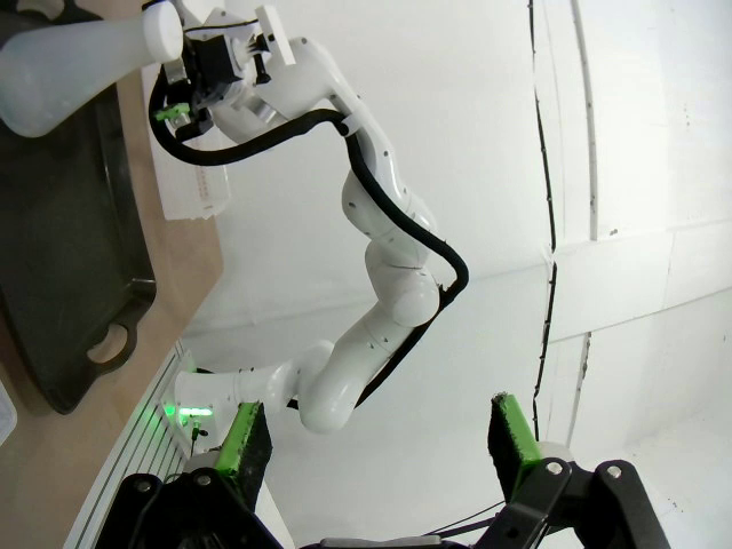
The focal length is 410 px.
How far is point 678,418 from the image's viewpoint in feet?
6.932

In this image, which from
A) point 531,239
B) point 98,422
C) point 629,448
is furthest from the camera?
point 629,448

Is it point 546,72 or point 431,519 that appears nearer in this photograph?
point 546,72

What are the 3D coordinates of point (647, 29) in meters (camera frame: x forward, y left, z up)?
(1.368, -1.328, 1.182)

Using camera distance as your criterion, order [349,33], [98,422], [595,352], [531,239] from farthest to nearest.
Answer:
1. [595,352]
2. [531,239]
3. [349,33]
4. [98,422]

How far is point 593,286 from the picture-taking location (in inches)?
67.41

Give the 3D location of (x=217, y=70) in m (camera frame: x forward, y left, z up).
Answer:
(0.373, 0.153, 0.216)

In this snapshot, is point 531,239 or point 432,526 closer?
point 531,239

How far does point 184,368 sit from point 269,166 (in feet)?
2.672

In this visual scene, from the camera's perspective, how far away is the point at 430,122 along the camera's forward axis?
144.4 centimetres

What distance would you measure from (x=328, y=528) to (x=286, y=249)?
151.5cm

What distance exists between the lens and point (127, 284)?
1.571ft

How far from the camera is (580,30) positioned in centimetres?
136.4

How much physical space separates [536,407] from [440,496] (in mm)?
686

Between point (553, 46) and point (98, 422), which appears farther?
point (553, 46)

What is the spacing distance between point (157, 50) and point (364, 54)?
126.7 cm

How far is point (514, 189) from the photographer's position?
1547mm

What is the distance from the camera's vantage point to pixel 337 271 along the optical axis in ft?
5.361

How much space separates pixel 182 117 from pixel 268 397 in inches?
27.93

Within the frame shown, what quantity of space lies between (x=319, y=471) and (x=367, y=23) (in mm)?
1928

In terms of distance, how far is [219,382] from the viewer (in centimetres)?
93.5

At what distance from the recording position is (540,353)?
1772 mm

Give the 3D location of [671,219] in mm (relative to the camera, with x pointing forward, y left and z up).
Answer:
(1659, -1523, 303)
